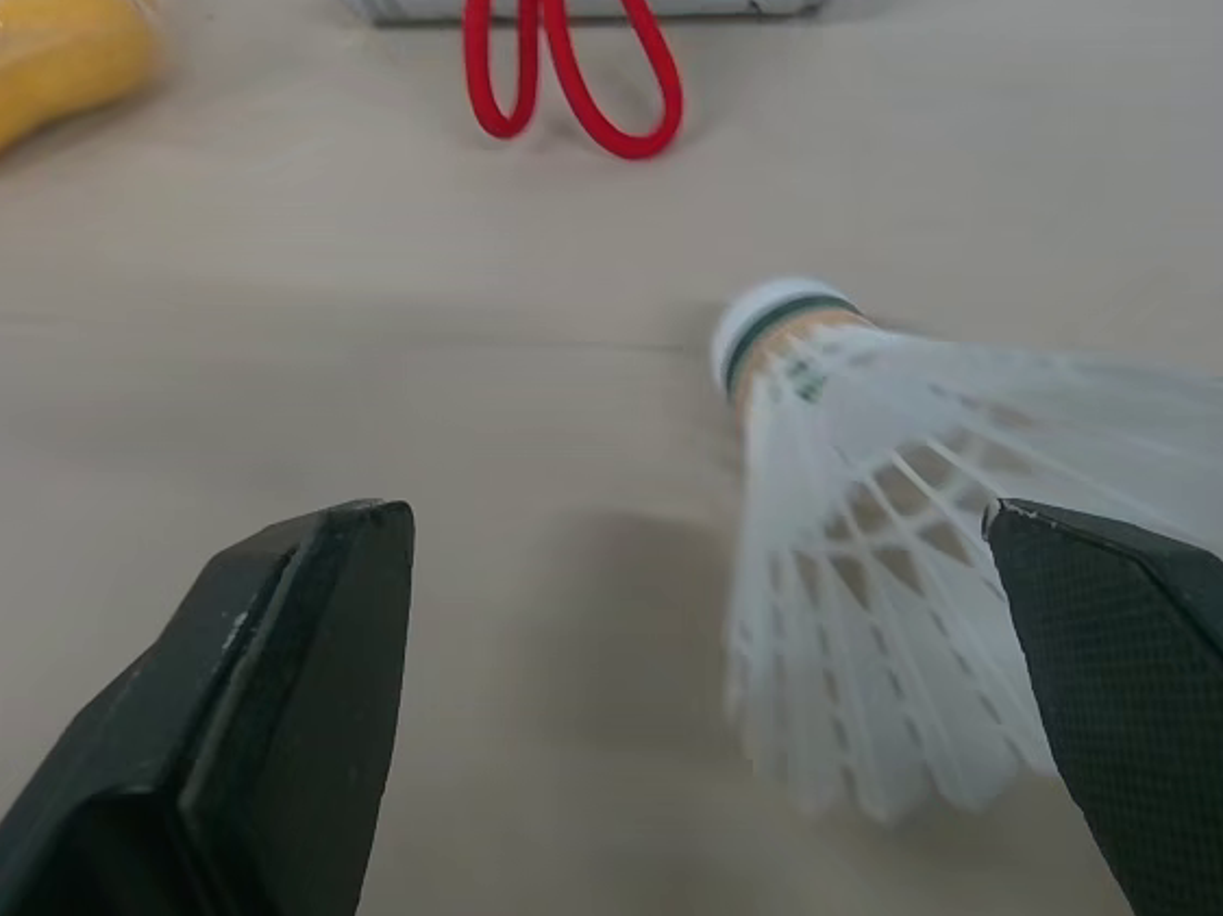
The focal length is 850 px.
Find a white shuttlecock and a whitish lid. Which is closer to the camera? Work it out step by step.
White shuttlecock: at (878, 690), depth ≈ 11.3 cm
Whitish lid: at (775, 299), depth ≈ 14.9 cm
Compare the depths: 11.3 < 14.9
Closer to the camera: white shuttlecock
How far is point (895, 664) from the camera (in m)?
0.11
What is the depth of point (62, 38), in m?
0.22
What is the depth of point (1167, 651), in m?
0.07
